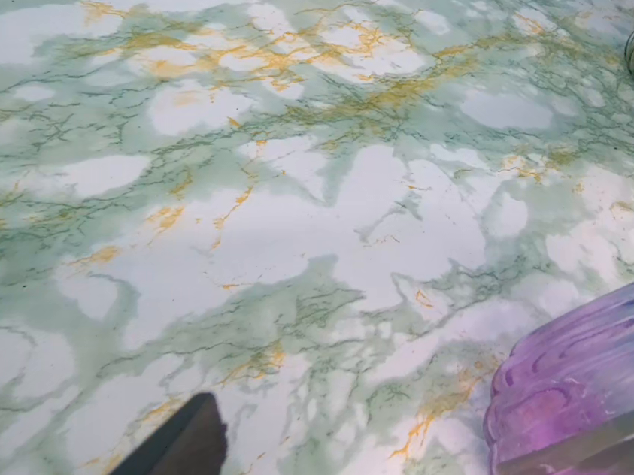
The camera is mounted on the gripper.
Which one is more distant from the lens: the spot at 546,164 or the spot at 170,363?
The spot at 546,164
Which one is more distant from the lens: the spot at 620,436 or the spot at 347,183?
The spot at 347,183
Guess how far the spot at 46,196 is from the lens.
30.0 cm
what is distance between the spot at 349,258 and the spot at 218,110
12.6 cm
